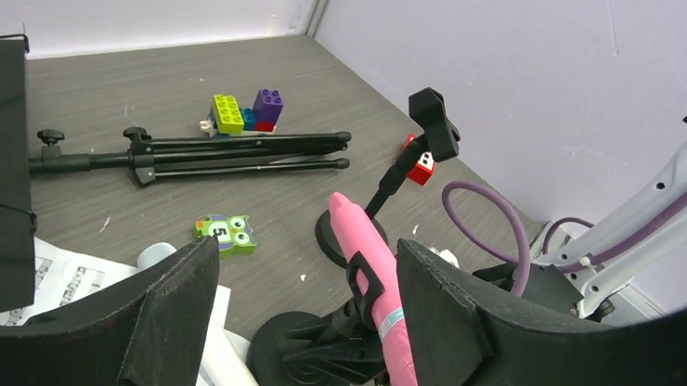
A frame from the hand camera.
From the camera, how far is the pink microphone?
That's 312 mm.
What's the z-distance of the black stand at <439, 137> from the camera?
The camera is 426 mm from the black stand at <439, 137>.
Operator check: the black stand at <439, 137> left or right of TCP?
Right, as far as I can tell.
How far do the fingertips need to slide left or right to match up with the pink microphone?
Maybe 38 mm to the right.
